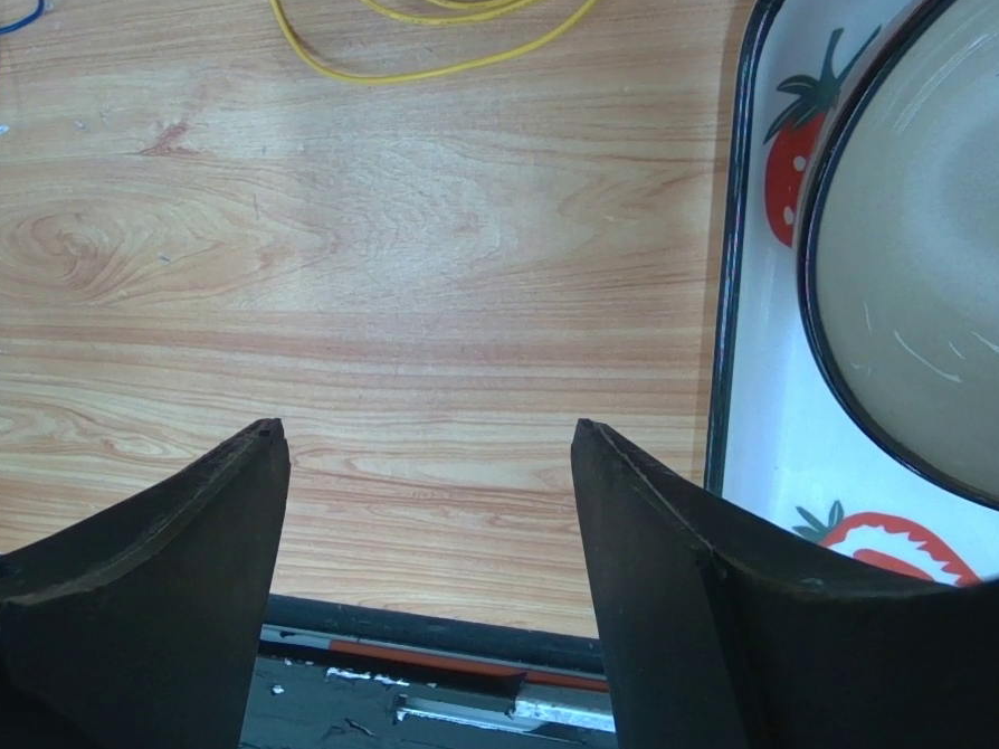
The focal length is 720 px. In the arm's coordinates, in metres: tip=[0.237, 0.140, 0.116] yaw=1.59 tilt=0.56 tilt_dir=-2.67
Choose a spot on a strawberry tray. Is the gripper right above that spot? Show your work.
Strawberry tray: at (761, 371)
Where the gripper would land: (512, 291)
Error right in the image ≈ 0.079 m
Error up in the image ≈ -0.018 m
Image right, in the arm's axes = (cos(yaw), sin(yaw)) = (cos(1.59), sin(1.59)) = (-0.019, 1.000)
Image up, in the arm's axes = (-sin(yaw), cos(yaw)) = (-1.000, -0.019)
Move = error right × image right + error up × image up = 0.079 × (-0.019, 1.000) + (-0.018) × (-1.000, -0.019) = (0.016, 0.079) m
New position = tip + move = (0.237, 0.140) + (0.016, 0.079) = (0.253, 0.219) m
Distance to move = √(0.016² + 0.079²) = 0.081 m
Lined up (within 0.02 m)? 0.081 ≥ 0.02, so no
